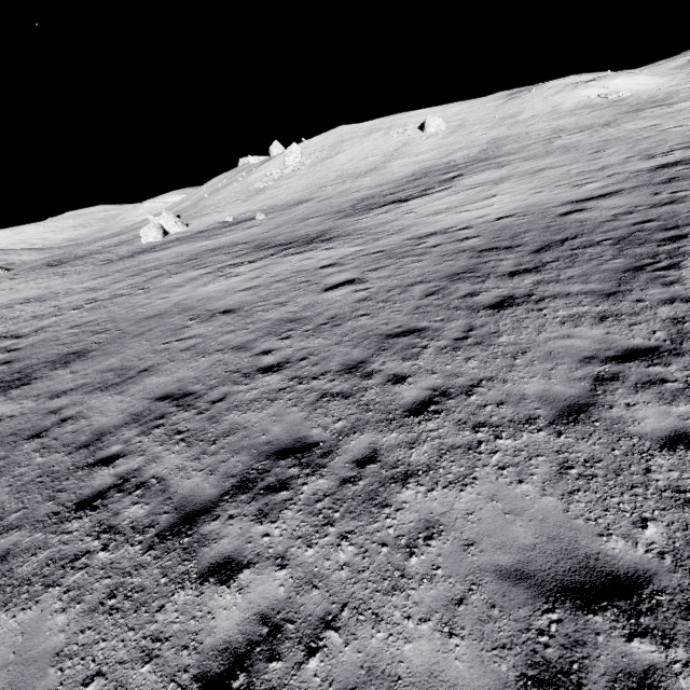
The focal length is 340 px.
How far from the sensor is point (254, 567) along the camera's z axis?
4113 millimetres

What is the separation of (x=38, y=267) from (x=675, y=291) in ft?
202

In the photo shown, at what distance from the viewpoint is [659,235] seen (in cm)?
980

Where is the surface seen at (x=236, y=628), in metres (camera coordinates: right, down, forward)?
(-1.13, 2.95, 3.59)

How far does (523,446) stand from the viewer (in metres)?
4.69

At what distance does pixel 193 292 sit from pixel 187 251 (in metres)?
16.1

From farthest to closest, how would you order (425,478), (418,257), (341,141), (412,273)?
(341,141) → (418,257) → (412,273) → (425,478)

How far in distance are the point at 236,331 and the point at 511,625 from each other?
33.2 feet

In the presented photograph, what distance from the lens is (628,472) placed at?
4023mm

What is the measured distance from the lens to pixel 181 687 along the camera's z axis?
326 centimetres

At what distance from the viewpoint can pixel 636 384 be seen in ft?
17.0

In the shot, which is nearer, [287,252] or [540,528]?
[540,528]

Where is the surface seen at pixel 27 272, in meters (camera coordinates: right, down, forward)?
(-40.32, -9.24, 43.81)

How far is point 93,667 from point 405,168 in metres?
46.5

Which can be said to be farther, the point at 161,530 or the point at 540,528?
the point at 161,530

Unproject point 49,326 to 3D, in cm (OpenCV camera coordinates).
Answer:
(-1610, -103, 1877)

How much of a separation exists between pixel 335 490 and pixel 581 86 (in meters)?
67.8

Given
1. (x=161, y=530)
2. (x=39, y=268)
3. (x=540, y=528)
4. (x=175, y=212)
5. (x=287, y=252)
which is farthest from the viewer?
(x=175, y=212)

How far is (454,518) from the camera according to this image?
4.05m

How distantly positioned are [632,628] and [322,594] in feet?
9.05

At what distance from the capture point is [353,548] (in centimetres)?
403

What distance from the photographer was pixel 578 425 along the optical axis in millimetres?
4777

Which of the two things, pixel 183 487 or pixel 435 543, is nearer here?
pixel 435 543
